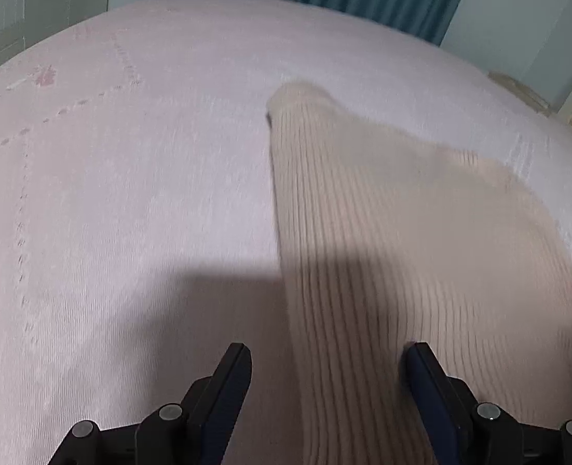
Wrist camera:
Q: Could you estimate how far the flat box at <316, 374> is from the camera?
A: Not in this picture.
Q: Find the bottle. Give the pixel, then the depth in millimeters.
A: No bottle visible.
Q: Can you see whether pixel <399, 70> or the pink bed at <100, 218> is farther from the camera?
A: Pixel <399, 70>.
